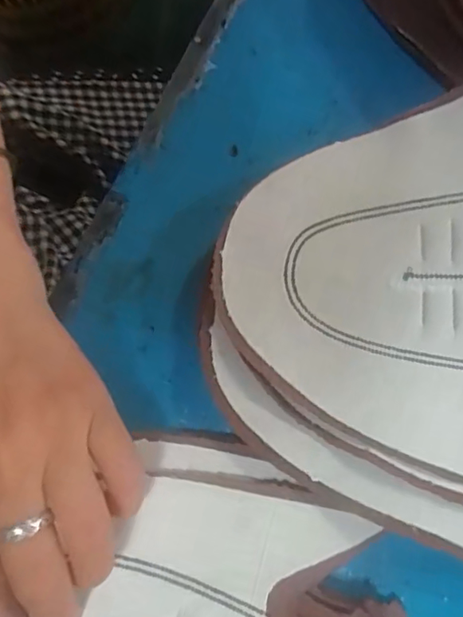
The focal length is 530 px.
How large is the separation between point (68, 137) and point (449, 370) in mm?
365

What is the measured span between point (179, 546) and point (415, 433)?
0.110 meters

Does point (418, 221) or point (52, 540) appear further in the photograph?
point (418, 221)

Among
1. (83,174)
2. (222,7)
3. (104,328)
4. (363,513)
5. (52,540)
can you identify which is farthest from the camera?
(83,174)

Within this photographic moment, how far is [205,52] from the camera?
29.1 cm

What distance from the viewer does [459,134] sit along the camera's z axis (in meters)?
0.235

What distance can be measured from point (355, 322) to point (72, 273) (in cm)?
14.0

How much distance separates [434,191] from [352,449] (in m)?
0.121

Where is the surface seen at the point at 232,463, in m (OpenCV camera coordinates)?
(0.001, 0.069, 0.230)

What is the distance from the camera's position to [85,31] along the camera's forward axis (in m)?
1.078

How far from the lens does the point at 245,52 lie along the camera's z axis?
290 millimetres

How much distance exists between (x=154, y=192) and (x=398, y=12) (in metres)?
0.151

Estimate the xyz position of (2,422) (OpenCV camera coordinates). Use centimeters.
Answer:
(-7.7, 3.9, 18.6)

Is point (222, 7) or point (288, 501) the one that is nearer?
point (288, 501)

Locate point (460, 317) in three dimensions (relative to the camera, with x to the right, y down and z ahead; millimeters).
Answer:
(100, 4, 220)

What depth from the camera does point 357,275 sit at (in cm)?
23.1

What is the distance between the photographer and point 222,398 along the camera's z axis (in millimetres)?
230

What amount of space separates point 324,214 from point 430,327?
0.227ft

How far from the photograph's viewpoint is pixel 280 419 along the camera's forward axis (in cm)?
22.1

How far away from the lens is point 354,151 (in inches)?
9.69

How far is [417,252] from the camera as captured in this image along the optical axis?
22.9 cm

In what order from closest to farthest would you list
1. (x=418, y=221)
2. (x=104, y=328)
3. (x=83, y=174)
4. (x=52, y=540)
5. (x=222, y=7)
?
1. (x=52, y=540)
2. (x=418, y=221)
3. (x=104, y=328)
4. (x=222, y=7)
5. (x=83, y=174)

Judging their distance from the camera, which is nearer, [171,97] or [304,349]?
[304,349]
